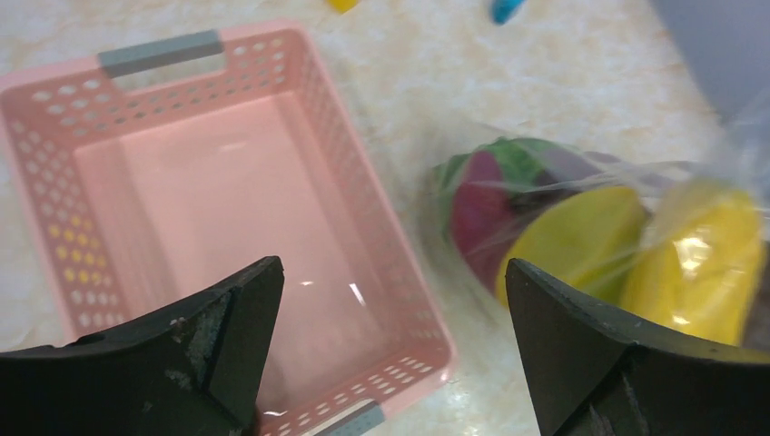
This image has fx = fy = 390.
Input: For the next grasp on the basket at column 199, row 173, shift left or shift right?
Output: I'd say left.
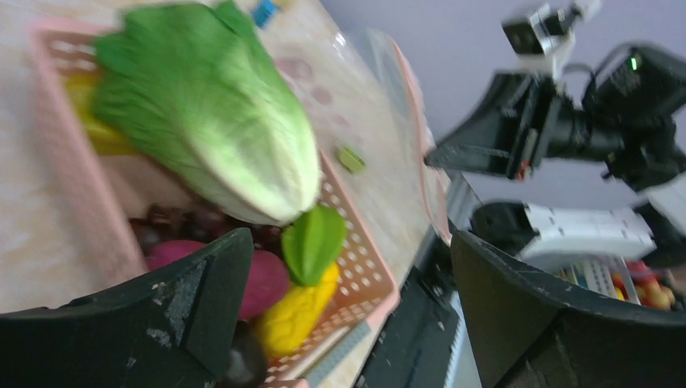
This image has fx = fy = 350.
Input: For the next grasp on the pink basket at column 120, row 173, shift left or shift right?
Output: I'd say left.
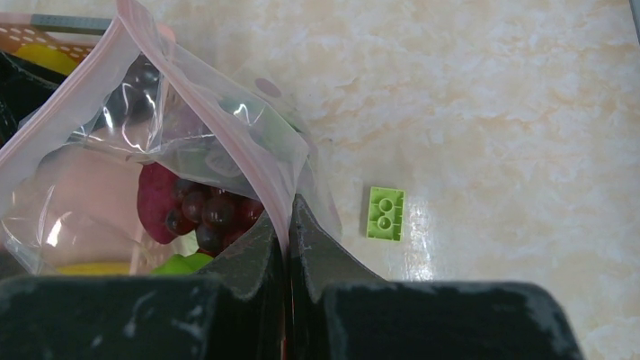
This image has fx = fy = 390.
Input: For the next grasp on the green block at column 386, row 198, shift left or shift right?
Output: I'd say right.
